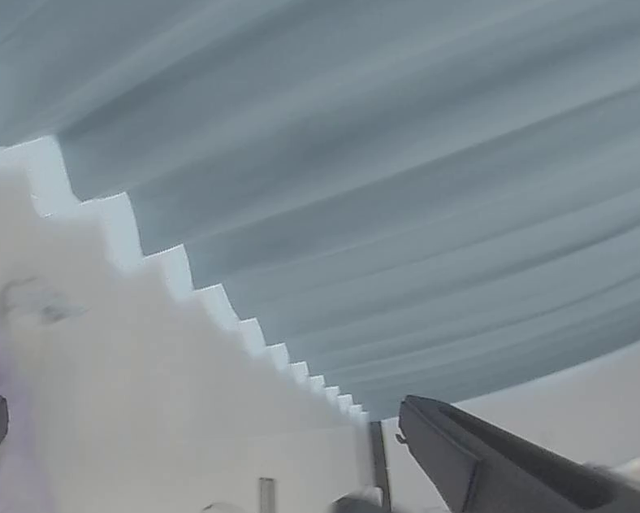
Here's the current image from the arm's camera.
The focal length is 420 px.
Is distance camera to the point at 351,285 smaller than 20 inches? (yes/no) No.
The point at 139,283 is how far from the camera? Around 32.3 inches.
Find the depth of the point at 230,471. Around 38.3 inches.
How far away from the viewer does the point at 420,111 sit? Around 26.1 inches.
How far does the point at 360,285 lie from the point of view of this shot? Around 43.3 inches.
Okay, the point at 351,325 versus the point at 399,199: which one's closer to the camera? The point at 399,199.
